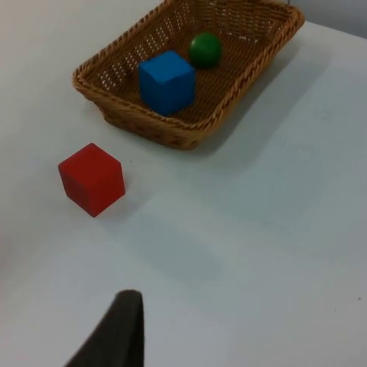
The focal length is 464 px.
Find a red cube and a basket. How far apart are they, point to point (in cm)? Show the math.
Red cube: at (92, 180), depth ≈ 47.1 cm
Basket: at (141, 123), depth ≈ 53.2 cm
Offset across the image ≈ 8.2 cm
Depth offset = 53.2 - 47.1 = 6.1 cm
Distance = √(offset across the image² + depth offset²) = √(8.2² + 6.1²) = 10.2 cm
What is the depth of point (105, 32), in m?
0.75
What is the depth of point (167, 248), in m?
0.47
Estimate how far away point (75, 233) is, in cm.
48.7
